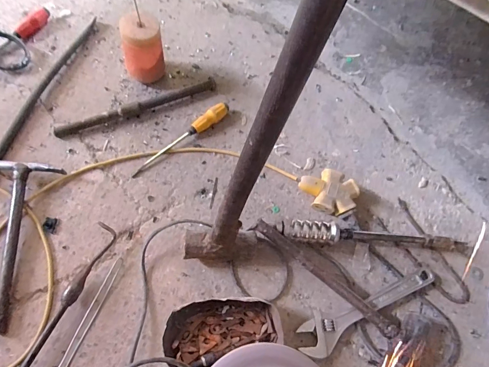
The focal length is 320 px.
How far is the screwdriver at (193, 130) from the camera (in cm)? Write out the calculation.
Opposite edges: (131, 177), (227, 105)
True size across the view ≈ 25.8 cm
Size in the image = sqrt((227 - 131)^2 + (177 - 105)^2) = 120 px
Distance from the camera = focal length * true size / size in the image = 320 * 25.8 / 120 = 68.8 cm
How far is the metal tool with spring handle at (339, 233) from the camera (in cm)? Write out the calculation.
Opposite edges: (276, 228), (467, 245)
True size across the view ≈ 37.5 cm
Size in the image = sqrt((467 - 276)^2 + (245 - 228)^2) = 192 px
Distance from the camera = focal length * true size / size in the image = 320 * 37.5 / 192 = 62.5 cm
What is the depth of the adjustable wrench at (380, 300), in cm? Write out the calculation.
Opposite edges: (302, 352), (422, 269)
True size across the view ≈ 26.8 cm
Size in the image = sqrt((422 - 302)^2 + (352 - 269)^2) = 146 px
Distance from the camera = focal length * true size / size in the image = 320 * 26.8 / 146 = 58.7 cm
